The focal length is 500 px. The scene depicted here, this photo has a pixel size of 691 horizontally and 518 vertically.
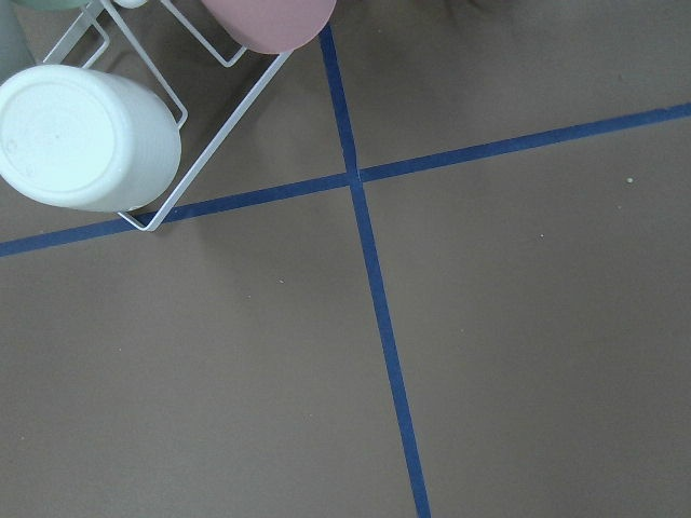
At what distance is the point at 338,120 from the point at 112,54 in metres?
0.166

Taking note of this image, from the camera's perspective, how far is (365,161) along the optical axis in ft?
1.182

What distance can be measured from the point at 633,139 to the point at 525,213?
9.5 centimetres

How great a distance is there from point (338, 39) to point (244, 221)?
147 mm

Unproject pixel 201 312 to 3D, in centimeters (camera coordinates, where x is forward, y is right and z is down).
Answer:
(36.0, -10.4, 3.6)

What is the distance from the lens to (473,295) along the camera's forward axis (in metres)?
0.363

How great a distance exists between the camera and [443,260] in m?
0.362

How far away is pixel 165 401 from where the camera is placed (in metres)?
0.361

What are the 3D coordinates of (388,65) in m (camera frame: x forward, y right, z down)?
(0.360, 0.030, -0.141)

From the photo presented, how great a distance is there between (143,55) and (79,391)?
23.8 centimetres

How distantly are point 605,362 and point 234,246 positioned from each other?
0.281 meters

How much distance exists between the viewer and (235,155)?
0.359m

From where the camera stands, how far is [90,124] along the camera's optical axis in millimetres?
202

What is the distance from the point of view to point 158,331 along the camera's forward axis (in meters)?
0.360

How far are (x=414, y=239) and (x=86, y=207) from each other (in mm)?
216

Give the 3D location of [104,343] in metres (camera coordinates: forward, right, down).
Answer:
(0.359, -0.173, 0.059)

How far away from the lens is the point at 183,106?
35.0 cm

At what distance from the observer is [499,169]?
36.2 centimetres
